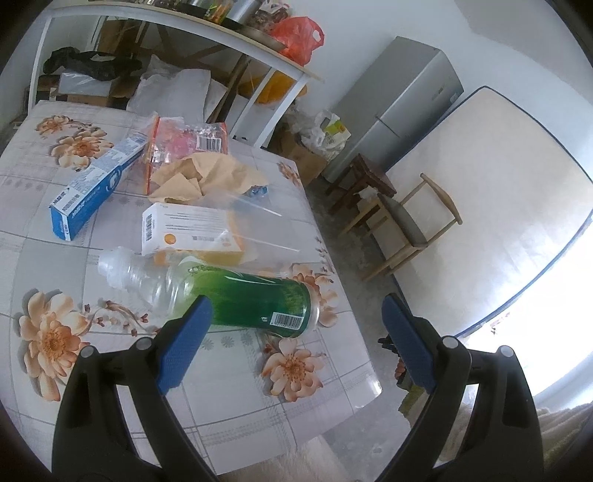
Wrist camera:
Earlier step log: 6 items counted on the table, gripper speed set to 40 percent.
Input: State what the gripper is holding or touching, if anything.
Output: The gripper isn't holding anything; its jaws are open.
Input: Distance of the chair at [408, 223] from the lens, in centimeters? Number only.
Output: 132
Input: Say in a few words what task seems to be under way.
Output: Picking up or sorting tabletop items
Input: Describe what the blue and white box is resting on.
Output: The blue and white box is on the table with the flower-patterned cover.
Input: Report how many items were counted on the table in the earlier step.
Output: 6 items were counted on the table.
